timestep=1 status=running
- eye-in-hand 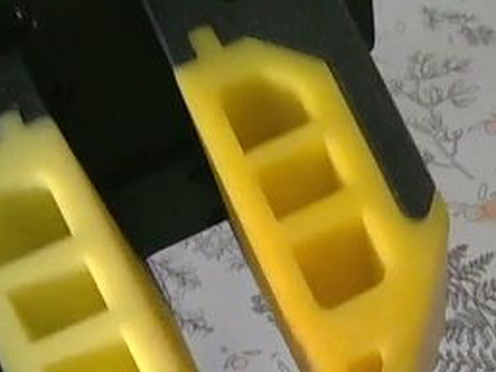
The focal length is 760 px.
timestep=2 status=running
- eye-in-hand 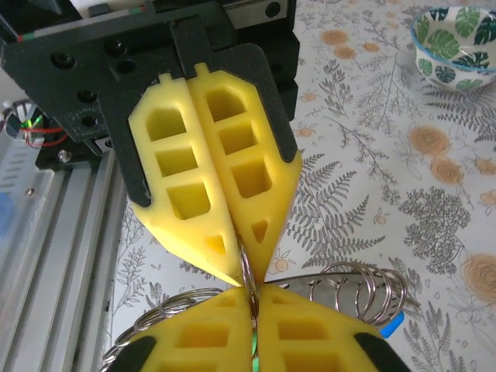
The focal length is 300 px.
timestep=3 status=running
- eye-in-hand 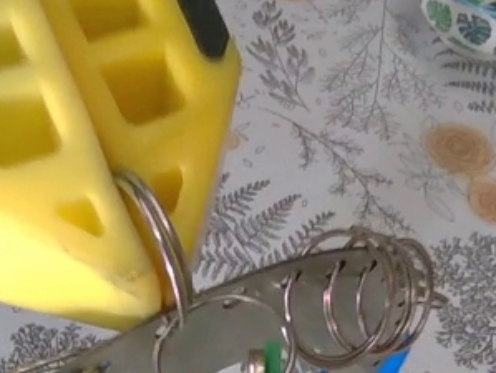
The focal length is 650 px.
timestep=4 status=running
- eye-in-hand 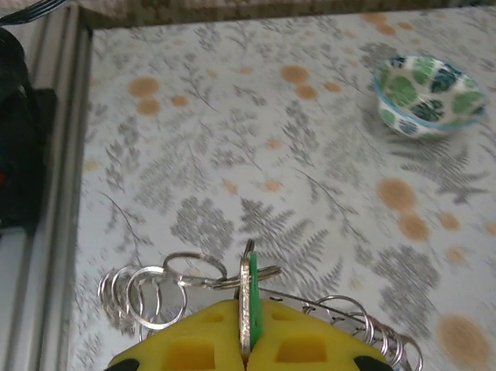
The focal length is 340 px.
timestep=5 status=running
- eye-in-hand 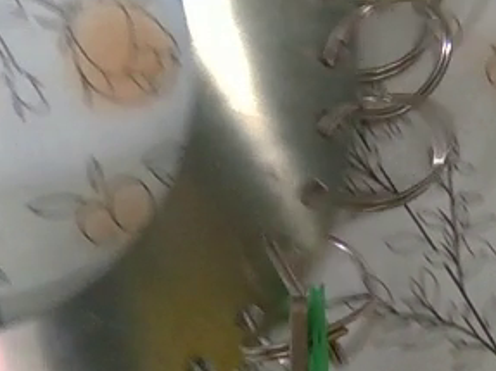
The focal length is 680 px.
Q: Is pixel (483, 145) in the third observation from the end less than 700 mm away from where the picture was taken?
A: Yes.
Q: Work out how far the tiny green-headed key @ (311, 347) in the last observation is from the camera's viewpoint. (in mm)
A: Approx. 77 mm.
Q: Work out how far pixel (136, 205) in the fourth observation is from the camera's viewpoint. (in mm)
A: Approx. 335 mm.
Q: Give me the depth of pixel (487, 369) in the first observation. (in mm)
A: Approx. 268 mm.
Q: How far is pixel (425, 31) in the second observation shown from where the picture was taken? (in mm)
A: Approx. 363 mm.
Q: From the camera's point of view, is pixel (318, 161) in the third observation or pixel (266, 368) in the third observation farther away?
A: Pixel (318, 161) in the third observation.
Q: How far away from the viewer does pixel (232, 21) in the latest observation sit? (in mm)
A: Approx. 116 mm.
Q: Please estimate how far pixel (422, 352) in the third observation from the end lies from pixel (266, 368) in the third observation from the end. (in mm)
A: Approx. 220 mm.
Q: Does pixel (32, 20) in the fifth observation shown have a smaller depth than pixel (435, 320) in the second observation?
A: Yes.
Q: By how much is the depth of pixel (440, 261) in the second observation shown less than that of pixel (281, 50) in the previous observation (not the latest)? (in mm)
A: 256 mm.
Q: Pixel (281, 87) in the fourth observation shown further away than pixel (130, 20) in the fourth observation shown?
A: No.
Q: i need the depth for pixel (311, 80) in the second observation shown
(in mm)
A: Approx. 388 mm.
